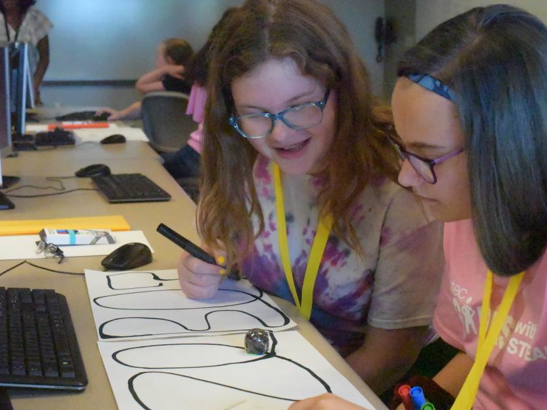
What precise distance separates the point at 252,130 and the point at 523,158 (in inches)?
22.4

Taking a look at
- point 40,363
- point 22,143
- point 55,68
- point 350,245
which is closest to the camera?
point 40,363

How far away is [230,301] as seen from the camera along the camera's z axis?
1.33 metres

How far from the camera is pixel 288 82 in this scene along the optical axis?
131 cm

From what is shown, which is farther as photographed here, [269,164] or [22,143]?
[22,143]

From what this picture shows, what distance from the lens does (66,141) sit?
316 cm

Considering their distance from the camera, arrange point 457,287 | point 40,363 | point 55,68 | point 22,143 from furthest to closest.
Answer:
point 55,68
point 22,143
point 457,287
point 40,363

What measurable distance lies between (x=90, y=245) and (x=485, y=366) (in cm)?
91

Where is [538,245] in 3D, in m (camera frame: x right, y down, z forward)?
(0.32, 0.05, 0.96)

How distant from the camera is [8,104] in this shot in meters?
2.40

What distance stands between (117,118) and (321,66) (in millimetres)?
2975

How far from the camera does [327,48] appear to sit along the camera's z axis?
132 centimetres

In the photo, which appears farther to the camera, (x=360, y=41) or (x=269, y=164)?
(x=360, y=41)

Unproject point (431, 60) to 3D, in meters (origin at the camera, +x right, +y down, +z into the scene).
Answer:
(0.19, -0.18, 0.97)

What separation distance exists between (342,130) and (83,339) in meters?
0.55

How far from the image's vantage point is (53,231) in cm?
169

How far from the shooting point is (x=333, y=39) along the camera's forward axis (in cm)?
133

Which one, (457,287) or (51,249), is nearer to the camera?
(457,287)

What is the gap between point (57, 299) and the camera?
4.09 feet

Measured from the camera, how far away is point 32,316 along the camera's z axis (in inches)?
45.1

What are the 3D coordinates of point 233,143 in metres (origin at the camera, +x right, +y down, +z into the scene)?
(-0.07, -0.12, 1.46)

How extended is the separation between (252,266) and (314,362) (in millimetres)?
450

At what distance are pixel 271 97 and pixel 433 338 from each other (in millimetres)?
541
